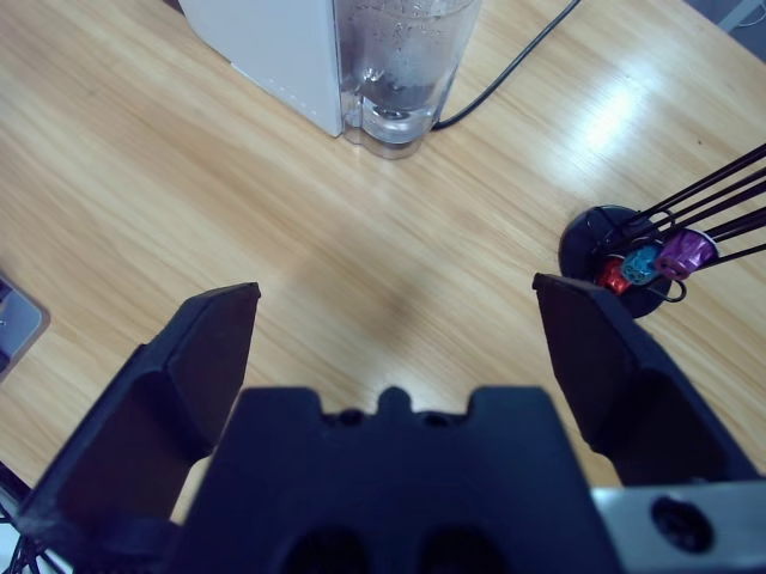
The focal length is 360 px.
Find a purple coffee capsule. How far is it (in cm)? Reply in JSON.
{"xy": [689, 248], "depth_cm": 23.3}
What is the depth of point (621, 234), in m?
0.33
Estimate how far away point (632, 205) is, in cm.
35.4
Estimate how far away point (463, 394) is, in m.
0.31
